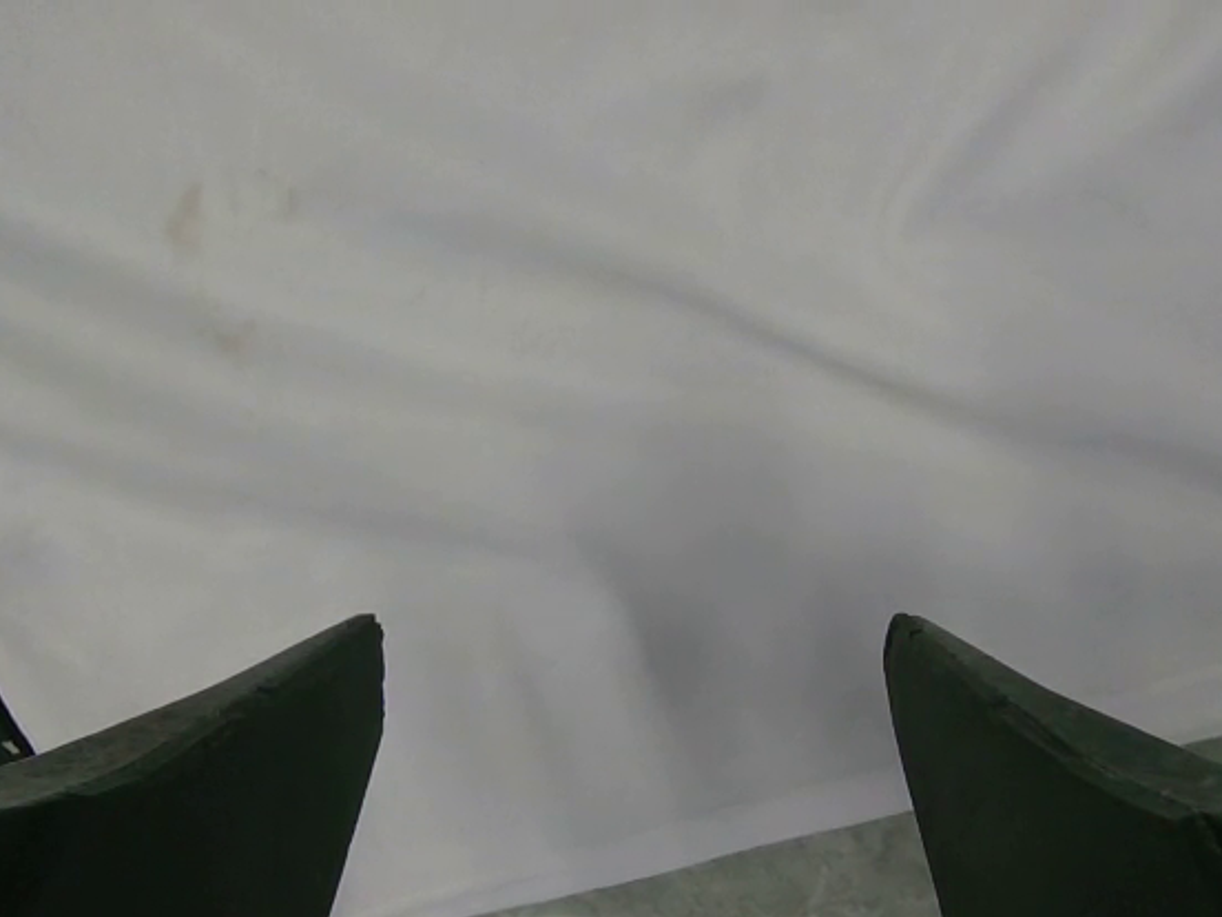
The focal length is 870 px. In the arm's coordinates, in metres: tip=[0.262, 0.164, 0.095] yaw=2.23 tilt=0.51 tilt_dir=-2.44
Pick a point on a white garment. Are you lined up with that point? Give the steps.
White garment: pixel (629, 348)
Going straight down, the gripper lands at: (653, 485)
Gap right in the picture ≈ -0.006 m
Gap up in the picture ≈ 0.035 m
Picture right, in the arm's axes = (cos(yaw), sin(yaw)) = (cos(2.23), sin(2.23)) = (-0.612, 0.790)
Picture up, in the arm's axes = (-sin(yaw), cos(yaw)) = (-0.790, -0.612)
Move = gap right * picture right + gap up * picture up = -0.006 * (-0.612, 0.790) + 0.035 * (-0.790, -0.612) = (-0.024, -0.026) m
Goal = tip + move = (0.262, 0.164) + (-0.024, -0.026) = (0.238, 0.138) m
Distance to move = sqrt((-0.024)^2 + (-0.026)^2) = 0.035 m
Lined up (within 0.02 m)? 0.035 >= 0.02, so no
